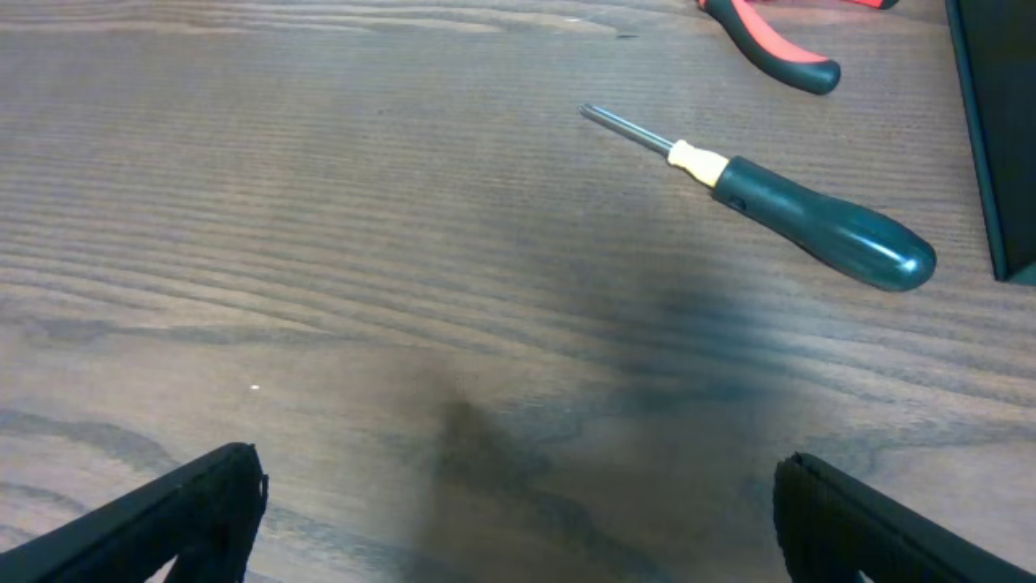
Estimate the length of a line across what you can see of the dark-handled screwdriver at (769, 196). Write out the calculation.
Actual span ≈ 15.1 cm
Opposite edges: (585, 104), (928, 276)
Span in pixels = √((928 − 585)² + (276 − 104)²) = 384 px
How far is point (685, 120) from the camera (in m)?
0.233
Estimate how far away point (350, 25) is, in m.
0.299
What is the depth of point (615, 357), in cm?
18.7
